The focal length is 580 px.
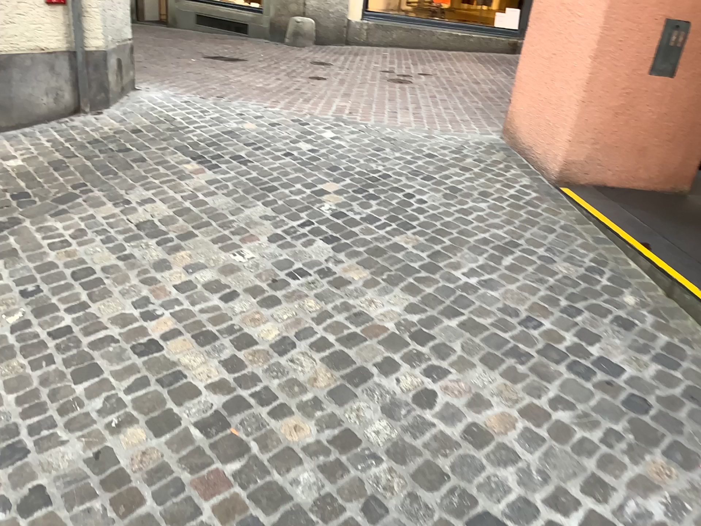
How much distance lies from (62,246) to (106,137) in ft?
5.22

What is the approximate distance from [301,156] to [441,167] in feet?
3.13

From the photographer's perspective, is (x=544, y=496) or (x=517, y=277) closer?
(x=544, y=496)

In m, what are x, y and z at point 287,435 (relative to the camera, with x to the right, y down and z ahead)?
(-0.18, 0.55, 1.84)

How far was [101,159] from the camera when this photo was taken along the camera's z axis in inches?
151

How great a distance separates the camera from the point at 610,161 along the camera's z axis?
3570 mm

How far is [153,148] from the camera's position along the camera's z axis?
403 cm

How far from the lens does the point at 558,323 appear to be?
94.7 inches

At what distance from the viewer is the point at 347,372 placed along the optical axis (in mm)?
2117

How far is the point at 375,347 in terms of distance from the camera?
2240mm

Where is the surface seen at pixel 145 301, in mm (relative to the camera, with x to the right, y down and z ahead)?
(-846, 161, 2461)

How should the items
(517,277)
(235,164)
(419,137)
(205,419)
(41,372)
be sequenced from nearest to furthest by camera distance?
1. (205,419)
2. (41,372)
3. (517,277)
4. (235,164)
5. (419,137)

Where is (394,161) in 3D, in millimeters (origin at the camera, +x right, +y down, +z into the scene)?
(340, -698, 3988)

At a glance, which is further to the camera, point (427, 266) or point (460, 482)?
point (427, 266)

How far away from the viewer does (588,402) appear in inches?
79.2

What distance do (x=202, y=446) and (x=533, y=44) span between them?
3.50m

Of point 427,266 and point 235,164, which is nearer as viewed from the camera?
point 427,266

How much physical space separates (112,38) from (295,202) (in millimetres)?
2243

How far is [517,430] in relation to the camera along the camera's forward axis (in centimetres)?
189

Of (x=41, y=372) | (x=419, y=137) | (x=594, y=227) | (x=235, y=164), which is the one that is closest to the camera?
(x=41, y=372)

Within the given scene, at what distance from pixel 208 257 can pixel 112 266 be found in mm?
437

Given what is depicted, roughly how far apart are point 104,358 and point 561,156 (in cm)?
289

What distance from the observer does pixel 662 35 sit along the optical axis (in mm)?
3250
